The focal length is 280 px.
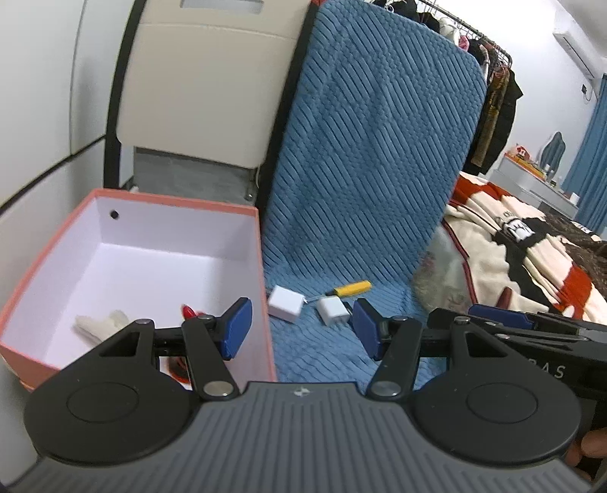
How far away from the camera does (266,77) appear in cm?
40.6

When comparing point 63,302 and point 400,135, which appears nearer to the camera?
point 63,302

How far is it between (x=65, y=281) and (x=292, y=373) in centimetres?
37.2

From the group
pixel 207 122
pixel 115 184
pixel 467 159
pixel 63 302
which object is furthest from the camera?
pixel 467 159

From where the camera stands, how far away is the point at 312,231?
1.735 ft

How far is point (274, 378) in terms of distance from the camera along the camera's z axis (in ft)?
0.757

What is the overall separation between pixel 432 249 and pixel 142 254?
0.608 meters

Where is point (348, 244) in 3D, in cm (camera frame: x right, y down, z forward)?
(8.8, 1.3, 55.1)

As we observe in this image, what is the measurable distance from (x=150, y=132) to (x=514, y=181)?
7.831 feet

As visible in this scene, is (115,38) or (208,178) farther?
(208,178)

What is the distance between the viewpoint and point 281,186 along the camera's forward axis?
477mm

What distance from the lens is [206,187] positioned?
1582mm

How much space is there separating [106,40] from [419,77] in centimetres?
67.7

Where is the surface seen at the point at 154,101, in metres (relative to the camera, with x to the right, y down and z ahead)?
(-0.263, -0.242, 0.412)

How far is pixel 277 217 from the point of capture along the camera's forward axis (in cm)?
50.5

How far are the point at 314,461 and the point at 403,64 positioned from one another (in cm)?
52.5

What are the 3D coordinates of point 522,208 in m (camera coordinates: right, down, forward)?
(0.725, -0.100, 0.734)

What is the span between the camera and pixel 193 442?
0.041 metres

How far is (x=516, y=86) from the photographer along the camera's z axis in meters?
1.257

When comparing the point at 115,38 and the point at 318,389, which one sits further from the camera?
the point at 115,38

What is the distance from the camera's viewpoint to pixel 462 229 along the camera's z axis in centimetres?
56.7

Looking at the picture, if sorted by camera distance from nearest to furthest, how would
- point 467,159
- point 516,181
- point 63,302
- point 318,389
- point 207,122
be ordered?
point 318,389, point 63,302, point 207,122, point 467,159, point 516,181

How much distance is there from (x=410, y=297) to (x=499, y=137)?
1410mm
